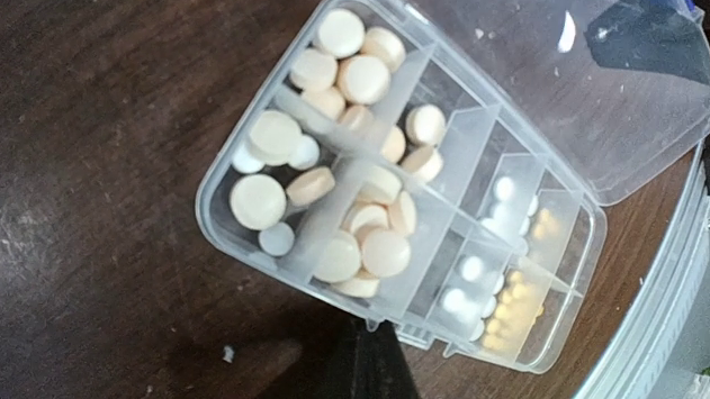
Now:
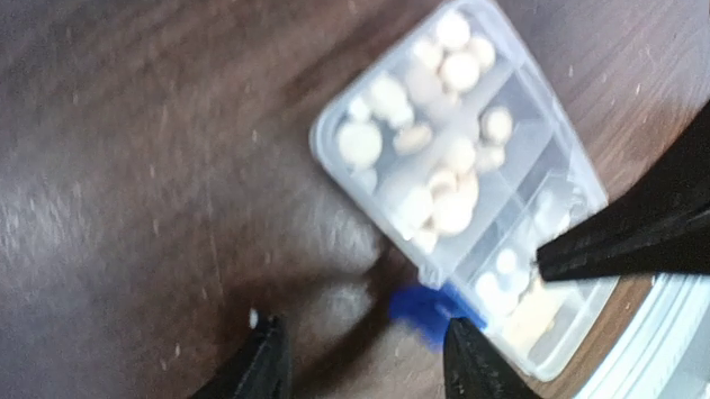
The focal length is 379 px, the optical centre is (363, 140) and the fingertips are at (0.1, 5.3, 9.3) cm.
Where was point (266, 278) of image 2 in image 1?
[239, 309]
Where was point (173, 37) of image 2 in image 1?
[126, 45]
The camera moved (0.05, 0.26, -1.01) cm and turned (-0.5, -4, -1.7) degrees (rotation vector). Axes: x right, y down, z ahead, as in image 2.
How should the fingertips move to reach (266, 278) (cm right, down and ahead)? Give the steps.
In image 1: (239, 309)
Lens distortion: too large to triangulate
Depth by eye ~ 9.5 cm
Right of the camera ~ -2.6 cm
Down from the camera ~ 3.7 cm
From the fingertips = (right, down, depth) - fingertips = (-2.6, 3.7, 9.5) - (0.1, 5.3, 9.3) = (-2.7, -1.6, 0.2) cm
Between the fingers? maybe
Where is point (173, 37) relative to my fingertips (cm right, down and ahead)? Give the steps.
In image 1: (126, 45)
Lens distortion: too large to triangulate
Depth by eye ~ 8.7 cm
Right of the camera ~ -4.9 cm
Down from the camera ~ -2.7 cm
From the fingertips = (right, down, depth) - fingertips = (-4.9, -2.7, 8.7) - (0.1, 5.3, 9.3) = (-5.0, -8.0, -0.6) cm
Between the fingers? no
